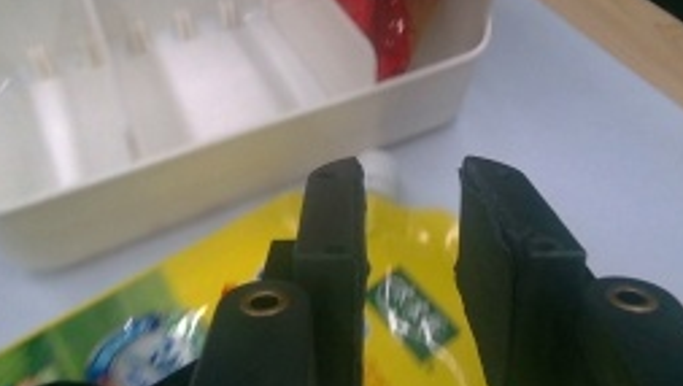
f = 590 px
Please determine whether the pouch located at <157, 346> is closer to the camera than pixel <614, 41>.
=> Yes
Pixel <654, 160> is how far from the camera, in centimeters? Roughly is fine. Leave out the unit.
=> 28
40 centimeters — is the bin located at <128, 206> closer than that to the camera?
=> Yes
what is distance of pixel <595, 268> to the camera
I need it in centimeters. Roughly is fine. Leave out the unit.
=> 24
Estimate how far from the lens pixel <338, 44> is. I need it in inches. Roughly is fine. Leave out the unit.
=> 10
